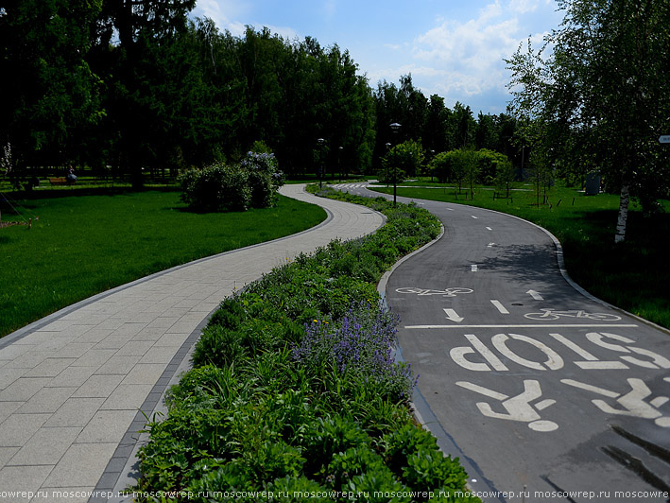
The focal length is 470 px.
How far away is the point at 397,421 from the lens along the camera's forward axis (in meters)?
4.48

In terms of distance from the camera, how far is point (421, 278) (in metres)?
11.6

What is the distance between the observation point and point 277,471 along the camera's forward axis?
3.58 meters

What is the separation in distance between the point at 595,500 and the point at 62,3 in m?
32.3

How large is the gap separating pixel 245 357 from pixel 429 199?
35438 mm

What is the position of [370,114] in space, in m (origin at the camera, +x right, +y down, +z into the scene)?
(6.12, -23.15, 79.69)

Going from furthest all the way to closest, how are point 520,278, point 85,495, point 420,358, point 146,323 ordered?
point 520,278, point 146,323, point 420,358, point 85,495

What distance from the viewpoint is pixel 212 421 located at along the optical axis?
13.6 ft

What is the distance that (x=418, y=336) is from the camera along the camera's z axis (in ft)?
24.6

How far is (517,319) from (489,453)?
4472mm

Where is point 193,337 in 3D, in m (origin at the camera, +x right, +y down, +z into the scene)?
(-2.15, 1.30, 7.20)

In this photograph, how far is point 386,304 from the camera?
910cm

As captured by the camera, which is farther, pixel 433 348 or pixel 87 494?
pixel 433 348

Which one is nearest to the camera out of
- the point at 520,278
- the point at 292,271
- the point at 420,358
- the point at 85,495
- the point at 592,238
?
the point at 85,495

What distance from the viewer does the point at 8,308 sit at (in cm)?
867

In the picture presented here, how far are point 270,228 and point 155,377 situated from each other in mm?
14181

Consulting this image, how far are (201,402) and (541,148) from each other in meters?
15.1

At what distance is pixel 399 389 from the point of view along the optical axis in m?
5.07

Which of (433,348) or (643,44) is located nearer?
(433,348)

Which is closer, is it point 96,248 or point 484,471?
point 484,471

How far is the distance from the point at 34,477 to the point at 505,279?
1013 centimetres

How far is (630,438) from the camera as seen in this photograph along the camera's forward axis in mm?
4388

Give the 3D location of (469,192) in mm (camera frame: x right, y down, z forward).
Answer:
(14264, -6267, 49647)
